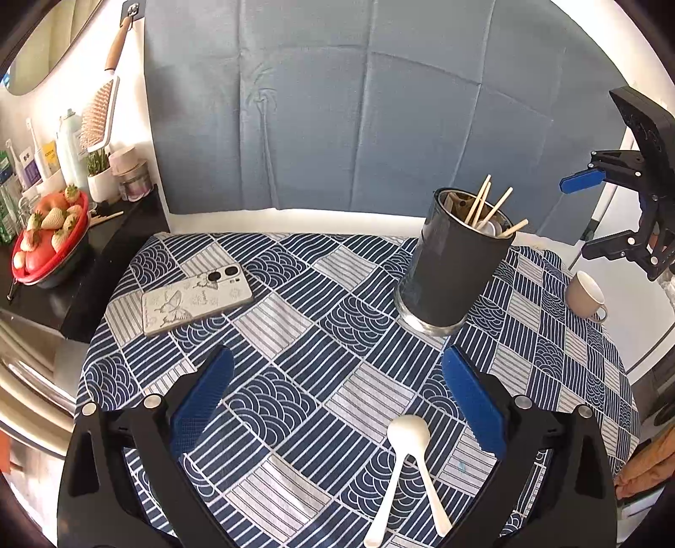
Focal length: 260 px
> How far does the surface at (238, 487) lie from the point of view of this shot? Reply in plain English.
The surface at (238, 487) lies at roughly 6.7 inches from the camera.
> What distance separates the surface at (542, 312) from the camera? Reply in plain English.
The surface at (542, 312) sits 14.7 inches from the camera.
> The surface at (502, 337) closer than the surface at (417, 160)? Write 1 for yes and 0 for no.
1
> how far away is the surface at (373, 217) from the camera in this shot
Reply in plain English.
The scene depth at the surface at (373, 217) is 20.0 inches.
